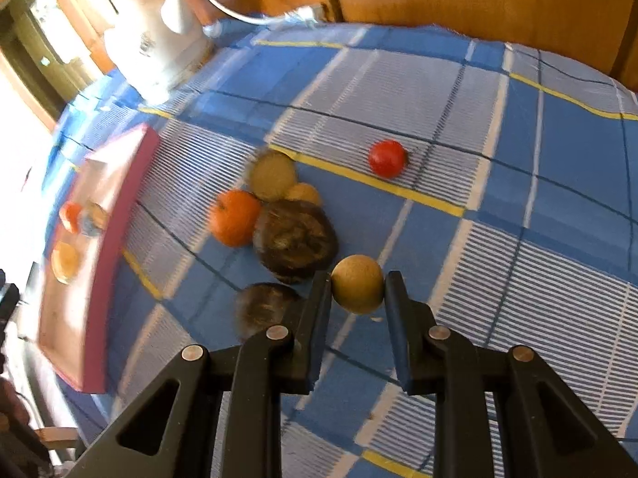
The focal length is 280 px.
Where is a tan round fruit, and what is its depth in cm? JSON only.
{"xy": [357, 283], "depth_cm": 11.0}
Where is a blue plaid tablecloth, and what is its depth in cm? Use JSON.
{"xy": [569, 168], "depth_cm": 16.5}
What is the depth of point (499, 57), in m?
0.228
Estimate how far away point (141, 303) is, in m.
0.174
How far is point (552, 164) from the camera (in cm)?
17.0
